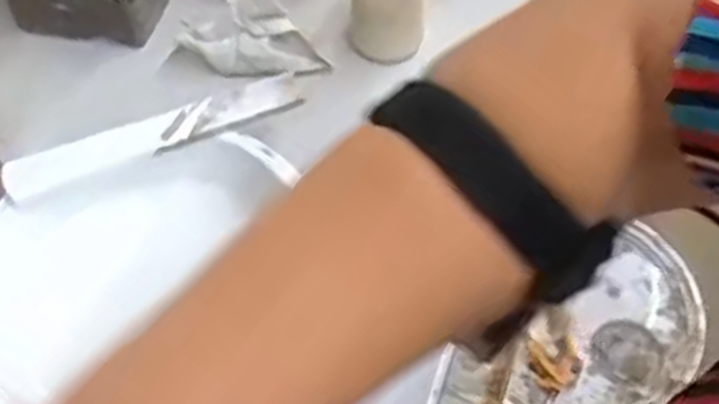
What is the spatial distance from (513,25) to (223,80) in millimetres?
529

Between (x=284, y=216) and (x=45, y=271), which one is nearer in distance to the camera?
(x=284, y=216)

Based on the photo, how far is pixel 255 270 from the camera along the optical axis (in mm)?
247

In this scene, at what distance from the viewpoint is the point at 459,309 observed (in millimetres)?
258

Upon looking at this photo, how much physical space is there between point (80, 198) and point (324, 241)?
394 millimetres

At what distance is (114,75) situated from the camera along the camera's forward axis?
83.0 cm

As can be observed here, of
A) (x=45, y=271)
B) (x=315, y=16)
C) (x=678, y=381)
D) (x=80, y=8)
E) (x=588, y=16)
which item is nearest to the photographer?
(x=588, y=16)

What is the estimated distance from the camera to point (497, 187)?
0.256 meters

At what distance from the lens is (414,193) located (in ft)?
0.813

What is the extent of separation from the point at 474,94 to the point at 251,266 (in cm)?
8.4

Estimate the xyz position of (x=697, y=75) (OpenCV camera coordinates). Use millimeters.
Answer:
(88, -33, 233)

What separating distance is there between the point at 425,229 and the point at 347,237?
0.070 ft

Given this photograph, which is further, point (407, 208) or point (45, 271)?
point (45, 271)

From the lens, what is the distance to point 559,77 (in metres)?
0.263

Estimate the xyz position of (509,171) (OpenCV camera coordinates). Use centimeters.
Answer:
(4.2, -0.9, 25.3)

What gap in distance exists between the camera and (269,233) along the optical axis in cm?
24.7

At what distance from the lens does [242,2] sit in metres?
0.758

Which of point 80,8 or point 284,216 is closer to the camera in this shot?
point 284,216

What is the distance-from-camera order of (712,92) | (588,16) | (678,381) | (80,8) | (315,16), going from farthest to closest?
(678,381)
(315,16)
(80,8)
(588,16)
(712,92)

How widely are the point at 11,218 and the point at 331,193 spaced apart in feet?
1.338

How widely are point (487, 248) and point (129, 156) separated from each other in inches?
16.04

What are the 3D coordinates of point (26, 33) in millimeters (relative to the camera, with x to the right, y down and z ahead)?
(-299, -152, 823)

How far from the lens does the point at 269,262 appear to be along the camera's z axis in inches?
9.72
